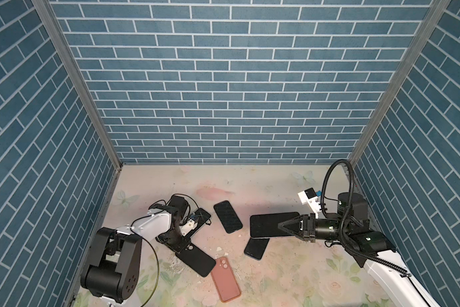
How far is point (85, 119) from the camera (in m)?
1.002
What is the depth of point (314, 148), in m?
1.199
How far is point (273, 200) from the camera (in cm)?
110.0
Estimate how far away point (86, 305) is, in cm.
81.8
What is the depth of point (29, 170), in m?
0.704
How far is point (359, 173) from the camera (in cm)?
121.9
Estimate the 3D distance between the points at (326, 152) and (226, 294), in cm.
83.2
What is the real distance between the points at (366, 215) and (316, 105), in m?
0.598
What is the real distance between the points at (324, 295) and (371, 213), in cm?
49.1
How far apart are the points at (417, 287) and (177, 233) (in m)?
0.615
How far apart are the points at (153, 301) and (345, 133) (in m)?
1.067
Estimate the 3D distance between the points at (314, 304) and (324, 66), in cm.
84.1
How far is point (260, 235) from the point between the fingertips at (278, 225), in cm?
5.9
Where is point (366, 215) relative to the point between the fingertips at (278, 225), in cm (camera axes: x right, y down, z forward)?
18.3, -4.5, -12.0
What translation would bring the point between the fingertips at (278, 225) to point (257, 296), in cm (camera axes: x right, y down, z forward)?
-4.5, 26.1, 13.1
